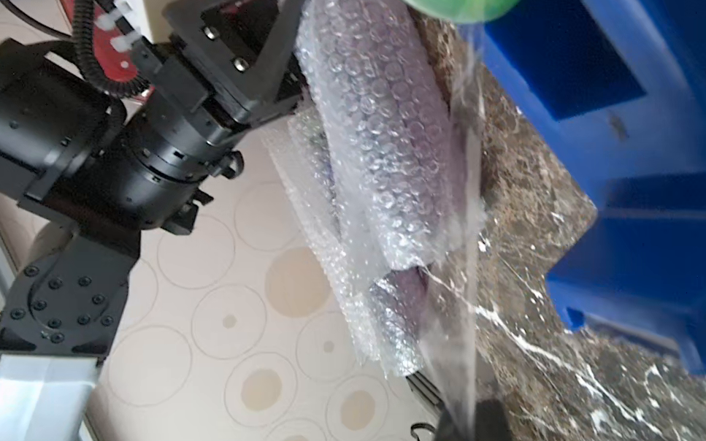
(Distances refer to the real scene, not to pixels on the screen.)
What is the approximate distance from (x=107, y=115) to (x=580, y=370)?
313 millimetres

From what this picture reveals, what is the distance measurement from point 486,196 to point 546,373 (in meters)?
0.120

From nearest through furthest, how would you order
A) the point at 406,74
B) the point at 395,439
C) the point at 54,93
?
the point at 406,74
the point at 54,93
the point at 395,439

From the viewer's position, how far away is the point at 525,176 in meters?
0.229

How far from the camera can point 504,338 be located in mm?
355

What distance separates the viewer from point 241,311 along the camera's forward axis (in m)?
0.855

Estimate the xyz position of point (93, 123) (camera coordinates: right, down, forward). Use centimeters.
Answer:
(-14.6, -5.6, 32.7)

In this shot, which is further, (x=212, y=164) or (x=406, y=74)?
(x=212, y=164)

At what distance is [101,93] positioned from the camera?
1.098ft

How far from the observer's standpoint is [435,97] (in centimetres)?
27.1

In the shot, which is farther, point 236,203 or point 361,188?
point 236,203

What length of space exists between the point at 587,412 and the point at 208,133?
0.857 ft

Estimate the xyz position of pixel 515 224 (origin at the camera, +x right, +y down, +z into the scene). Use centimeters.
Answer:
(9.0, 0.2, 26.2)

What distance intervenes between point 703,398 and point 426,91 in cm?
18.9

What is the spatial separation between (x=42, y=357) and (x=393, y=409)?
0.640m

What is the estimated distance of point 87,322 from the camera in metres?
0.356

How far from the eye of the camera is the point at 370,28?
0.258m

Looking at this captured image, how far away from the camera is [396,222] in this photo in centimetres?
27.5

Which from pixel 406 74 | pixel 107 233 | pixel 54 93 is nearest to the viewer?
pixel 406 74

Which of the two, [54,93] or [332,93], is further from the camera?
[54,93]

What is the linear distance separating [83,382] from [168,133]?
6.20 inches

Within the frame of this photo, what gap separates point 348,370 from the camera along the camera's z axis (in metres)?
0.884

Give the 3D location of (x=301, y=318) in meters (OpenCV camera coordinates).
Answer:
(-0.072, 0.144, 0.870)
